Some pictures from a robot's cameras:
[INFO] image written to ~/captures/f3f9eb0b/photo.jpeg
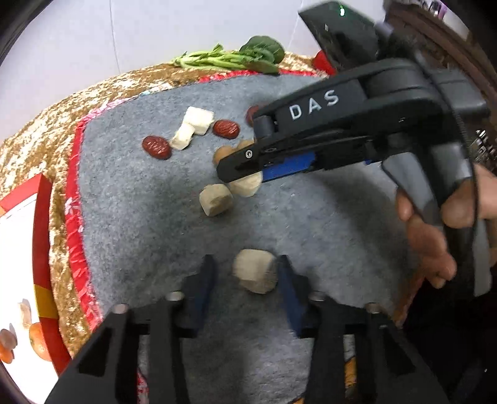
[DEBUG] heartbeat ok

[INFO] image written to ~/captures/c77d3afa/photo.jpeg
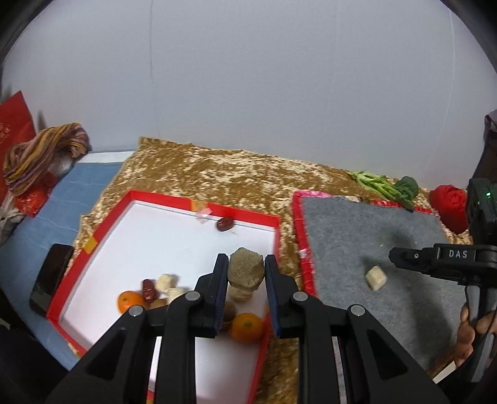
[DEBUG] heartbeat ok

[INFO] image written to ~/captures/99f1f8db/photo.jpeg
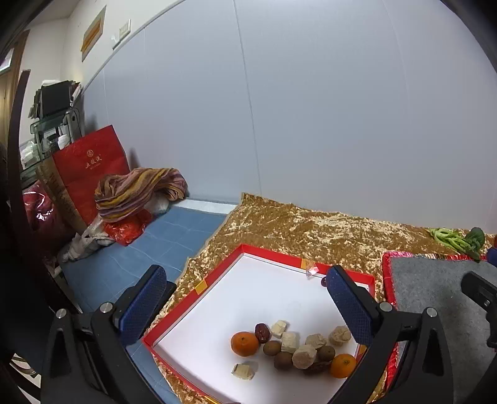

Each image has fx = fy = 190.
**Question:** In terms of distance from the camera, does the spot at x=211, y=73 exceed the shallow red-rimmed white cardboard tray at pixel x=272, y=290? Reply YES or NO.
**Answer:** YES.

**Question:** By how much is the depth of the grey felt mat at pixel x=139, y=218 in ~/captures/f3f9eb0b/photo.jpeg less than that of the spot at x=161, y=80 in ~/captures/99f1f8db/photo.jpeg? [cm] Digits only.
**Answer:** 36.2

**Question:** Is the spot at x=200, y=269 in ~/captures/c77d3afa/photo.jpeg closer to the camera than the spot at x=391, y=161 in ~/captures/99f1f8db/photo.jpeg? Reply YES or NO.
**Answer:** YES.

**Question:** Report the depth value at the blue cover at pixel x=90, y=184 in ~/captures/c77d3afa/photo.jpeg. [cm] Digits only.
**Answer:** 34.6

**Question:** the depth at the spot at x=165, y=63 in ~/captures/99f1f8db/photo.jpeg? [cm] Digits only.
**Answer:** 45.2

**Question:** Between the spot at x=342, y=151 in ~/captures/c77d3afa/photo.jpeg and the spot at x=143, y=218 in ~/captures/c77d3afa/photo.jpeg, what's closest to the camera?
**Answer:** spot at x=143, y=218 in ~/captures/c77d3afa/photo.jpeg

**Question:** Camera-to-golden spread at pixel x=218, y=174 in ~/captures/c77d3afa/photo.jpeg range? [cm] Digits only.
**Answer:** 37.1

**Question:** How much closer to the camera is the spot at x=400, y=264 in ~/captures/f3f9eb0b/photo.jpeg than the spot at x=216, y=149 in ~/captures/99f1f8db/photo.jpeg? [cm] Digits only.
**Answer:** 39.3

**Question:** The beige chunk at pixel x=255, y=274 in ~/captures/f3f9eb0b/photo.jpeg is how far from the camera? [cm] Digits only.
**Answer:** 11.4

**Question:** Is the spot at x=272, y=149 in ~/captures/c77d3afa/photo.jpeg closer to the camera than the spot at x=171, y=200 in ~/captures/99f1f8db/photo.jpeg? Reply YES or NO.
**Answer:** YES.

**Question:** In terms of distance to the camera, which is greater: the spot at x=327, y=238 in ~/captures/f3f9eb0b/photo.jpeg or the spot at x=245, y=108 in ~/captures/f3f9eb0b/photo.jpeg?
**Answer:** spot at x=245, y=108 in ~/captures/f3f9eb0b/photo.jpeg

